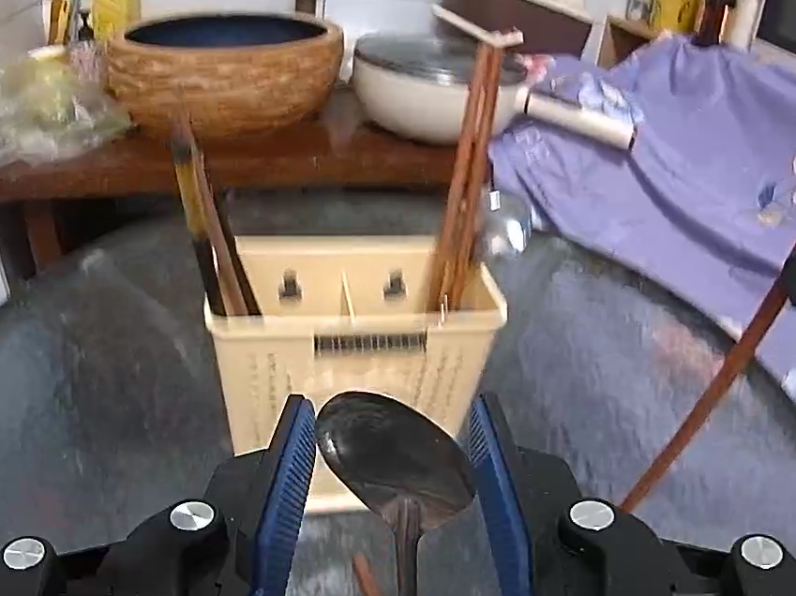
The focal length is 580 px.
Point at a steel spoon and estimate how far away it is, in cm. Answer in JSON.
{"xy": [404, 469], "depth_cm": 12.5}
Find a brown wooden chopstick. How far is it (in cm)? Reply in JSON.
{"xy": [357, 561], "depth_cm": 30.8}
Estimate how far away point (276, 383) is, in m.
0.27
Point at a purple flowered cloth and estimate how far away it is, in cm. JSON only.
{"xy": [727, 168], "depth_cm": 86.6}
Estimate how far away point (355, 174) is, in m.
0.81
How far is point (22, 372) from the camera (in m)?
0.39
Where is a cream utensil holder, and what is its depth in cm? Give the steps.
Location: (341, 324)
Edge pixels: (214, 347), (504, 323)
Size in pixels = sqrt((504 - 214)^2 + (347 - 323)^2) = 291 px
Real size: about 13.7 cm
Depth = focal length * real size / size in pixels = 580 * 13.7 / 291 = 27.3 cm
